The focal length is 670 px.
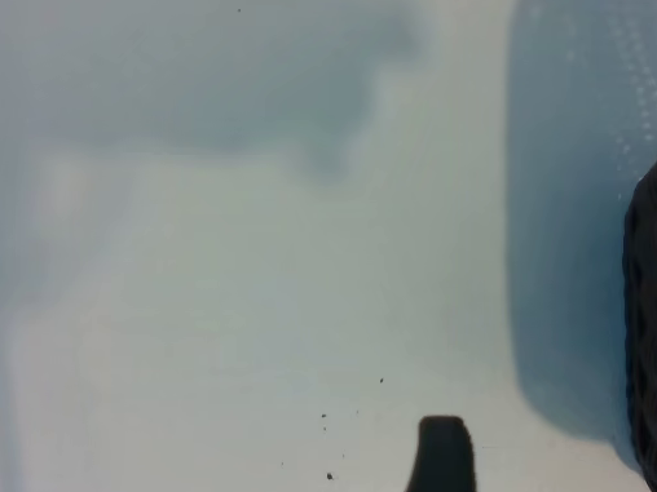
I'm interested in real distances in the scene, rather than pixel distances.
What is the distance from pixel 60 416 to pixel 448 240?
5.36 inches

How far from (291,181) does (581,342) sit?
0.117 meters

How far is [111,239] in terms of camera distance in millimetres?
218

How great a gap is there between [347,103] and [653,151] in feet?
0.378

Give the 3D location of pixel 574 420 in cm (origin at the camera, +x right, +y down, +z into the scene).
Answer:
(8.6, 6.1, 23.1)

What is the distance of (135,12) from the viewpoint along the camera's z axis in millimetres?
225

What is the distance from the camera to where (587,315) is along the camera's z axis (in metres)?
0.235

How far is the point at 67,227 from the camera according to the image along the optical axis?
21.7cm

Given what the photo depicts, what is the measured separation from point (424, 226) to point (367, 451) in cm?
7.8

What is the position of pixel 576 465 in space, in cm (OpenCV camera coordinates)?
(8.6, 7.6, 23.0)

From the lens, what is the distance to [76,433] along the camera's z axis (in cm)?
21.3

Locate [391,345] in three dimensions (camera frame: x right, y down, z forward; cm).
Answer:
(2.1, 3.4, 22.5)

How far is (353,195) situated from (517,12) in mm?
92

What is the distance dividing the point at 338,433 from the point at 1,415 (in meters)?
0.103

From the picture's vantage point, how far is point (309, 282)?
224 millimetres

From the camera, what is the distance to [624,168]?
240 millimetres

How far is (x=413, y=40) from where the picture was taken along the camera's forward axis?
235 millimetres

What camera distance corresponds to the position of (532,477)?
228 millimetres
